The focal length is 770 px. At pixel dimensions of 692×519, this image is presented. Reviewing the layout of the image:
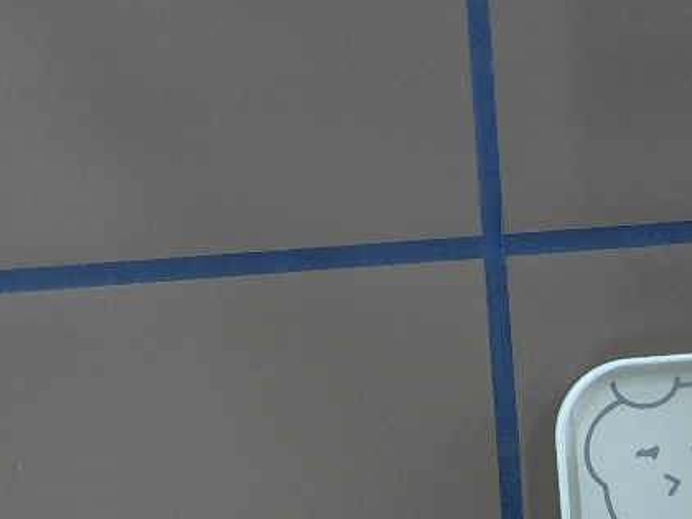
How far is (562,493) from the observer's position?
1.069 ft

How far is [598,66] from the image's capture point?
0.338 m

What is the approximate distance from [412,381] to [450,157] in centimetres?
10.1

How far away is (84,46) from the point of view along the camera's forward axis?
344 millimetres

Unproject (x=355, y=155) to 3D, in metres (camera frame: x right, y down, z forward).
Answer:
(0.004, -0.046, 0.340)

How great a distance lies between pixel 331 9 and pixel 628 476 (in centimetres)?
24.6

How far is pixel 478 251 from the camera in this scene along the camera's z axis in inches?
13.30

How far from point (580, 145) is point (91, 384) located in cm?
24.0

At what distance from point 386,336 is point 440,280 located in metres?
0.035

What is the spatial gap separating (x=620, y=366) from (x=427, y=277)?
0.093 meters

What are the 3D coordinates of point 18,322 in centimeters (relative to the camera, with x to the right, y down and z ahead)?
(-14.1, 2.7, 34.3)

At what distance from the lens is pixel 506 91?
339 mm

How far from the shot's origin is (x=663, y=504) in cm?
33.1

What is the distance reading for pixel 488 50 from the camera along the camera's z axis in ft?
1.113

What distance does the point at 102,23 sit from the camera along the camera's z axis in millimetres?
344

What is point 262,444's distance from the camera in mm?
339

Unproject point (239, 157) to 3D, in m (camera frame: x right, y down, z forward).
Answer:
(-0.046, -0.044, 0.341)

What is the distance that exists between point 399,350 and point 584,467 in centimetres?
9.8
